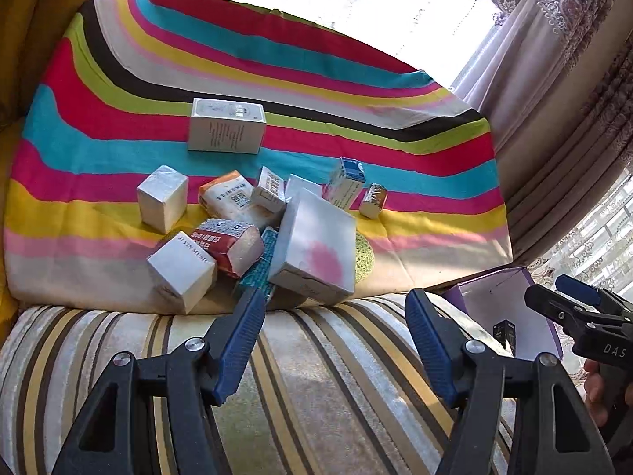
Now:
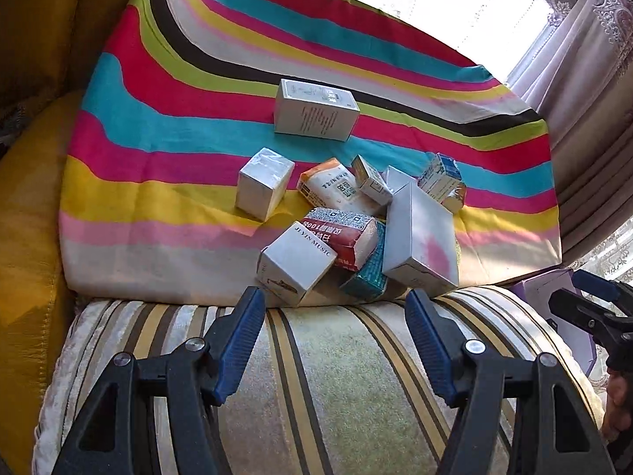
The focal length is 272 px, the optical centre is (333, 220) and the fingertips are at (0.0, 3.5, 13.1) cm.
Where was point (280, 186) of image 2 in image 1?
[172, 200]
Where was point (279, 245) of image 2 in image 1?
[162, 254]
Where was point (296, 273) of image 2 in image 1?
[174, 280]
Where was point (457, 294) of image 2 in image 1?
[363, 301]
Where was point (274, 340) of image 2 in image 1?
[150, 345]
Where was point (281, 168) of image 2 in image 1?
[175, 183]
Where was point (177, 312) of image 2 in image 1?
[82, 317]
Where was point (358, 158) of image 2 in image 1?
[262, 169]
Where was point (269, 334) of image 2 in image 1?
[149, 335]
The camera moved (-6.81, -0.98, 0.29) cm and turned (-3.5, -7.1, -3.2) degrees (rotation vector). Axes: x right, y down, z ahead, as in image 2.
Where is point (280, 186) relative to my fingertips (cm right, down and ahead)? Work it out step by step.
Same point in image 1: (172, 200)
Lens distortion: too large to triangulate
Estimated depth ~ 21.7 cm
Right of the camera ~ -4.4 cm
Down from the camera ~ -2.8 cm
Offset = (right, down, depth) - fingertips = (-4.4, -2.8, 21.7) - (0.0, 3.5, 13.1) = (-4.4, -6.3, 8.6) cm
Between the fingers? no
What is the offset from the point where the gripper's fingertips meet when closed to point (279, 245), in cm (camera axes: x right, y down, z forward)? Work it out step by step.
Same point in image 1: (162, 254)
Lens distortion: too large to triangulate
Estimated depth ~ 18.4 cm
Right of the camera = (x - centre x) * depth / focal length = (279 - 333) * 18.4 / 272 = -3.7 cm
Down from the camera = (y - centre y) * depth / focal length = (245 - 220) * 18.4 / 272 = 1.7 cm
Offset = (right, down, depth) - fingertips = (-3.7, 1.7, 18.4) - (0.0, 3.5, 13.1) = (-3.7, -1.8, 5.3) cm
Between the fingers? no
